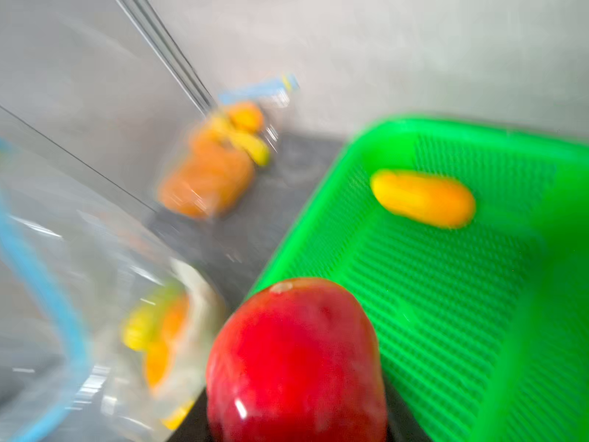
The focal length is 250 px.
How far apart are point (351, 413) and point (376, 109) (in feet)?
1.332

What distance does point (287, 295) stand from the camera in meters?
0.073

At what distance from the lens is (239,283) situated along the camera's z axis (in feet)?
1.288

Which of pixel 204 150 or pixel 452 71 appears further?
pixel 204 150

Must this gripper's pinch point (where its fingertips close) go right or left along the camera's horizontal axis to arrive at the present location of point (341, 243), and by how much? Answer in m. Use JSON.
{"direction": "right", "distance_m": 0.056}

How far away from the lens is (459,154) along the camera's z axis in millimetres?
270

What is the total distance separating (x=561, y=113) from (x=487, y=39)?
113 millimetres

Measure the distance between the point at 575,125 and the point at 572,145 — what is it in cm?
7.6

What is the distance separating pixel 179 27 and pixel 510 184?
2.005ft

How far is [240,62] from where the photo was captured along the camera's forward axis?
48.1cm

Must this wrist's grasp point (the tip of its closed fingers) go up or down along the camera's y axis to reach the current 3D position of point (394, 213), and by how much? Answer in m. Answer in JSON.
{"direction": "up", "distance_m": 0.061}

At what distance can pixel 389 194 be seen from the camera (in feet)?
0.997

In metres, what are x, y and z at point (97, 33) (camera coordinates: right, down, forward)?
(-0.364, -0.325, 0.479)

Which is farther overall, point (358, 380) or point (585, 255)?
point (585, 255)

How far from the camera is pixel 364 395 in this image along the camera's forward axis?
0.200 feet

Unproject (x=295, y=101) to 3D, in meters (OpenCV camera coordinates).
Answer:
(0.004, -0.214, 0.478)

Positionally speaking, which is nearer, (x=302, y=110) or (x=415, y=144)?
(x=415, y=144)

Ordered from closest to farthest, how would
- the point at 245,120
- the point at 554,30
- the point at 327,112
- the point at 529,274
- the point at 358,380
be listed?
the point at 358,380
the point at 554,30
the point at 529,274
the point at 327,112
the point at 245,120

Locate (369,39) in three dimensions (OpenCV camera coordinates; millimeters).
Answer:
(97, -216, 312)

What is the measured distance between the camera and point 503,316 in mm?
247

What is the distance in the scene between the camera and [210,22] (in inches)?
17.54

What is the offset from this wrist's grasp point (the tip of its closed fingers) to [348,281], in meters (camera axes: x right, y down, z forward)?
(0.066, 0.022, 0.222)

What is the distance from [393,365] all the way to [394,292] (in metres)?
0.073

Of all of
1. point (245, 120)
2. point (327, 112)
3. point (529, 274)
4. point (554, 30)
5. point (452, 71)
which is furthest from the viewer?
point (245, 120)

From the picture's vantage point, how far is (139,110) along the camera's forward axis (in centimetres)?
56.1

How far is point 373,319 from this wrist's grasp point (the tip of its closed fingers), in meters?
0.221

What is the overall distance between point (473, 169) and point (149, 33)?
63.7 cm
